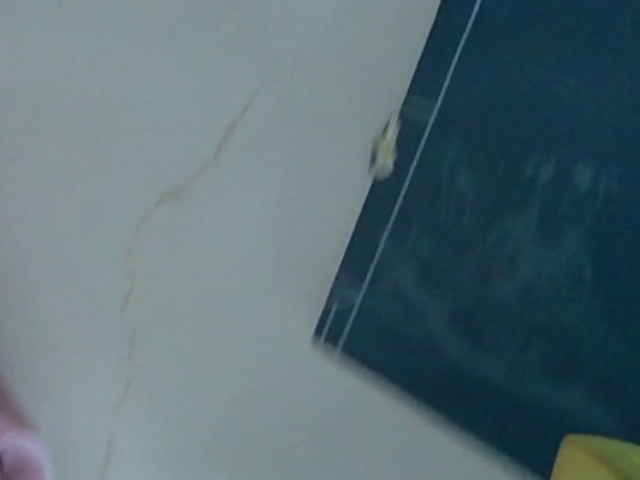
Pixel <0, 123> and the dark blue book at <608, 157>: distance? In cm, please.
about 20.7 cm
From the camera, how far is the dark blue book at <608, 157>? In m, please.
about 0.150 m
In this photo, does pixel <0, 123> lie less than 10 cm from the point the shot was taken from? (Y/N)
N
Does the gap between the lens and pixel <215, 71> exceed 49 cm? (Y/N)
N
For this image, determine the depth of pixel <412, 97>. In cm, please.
about 17.2 cm
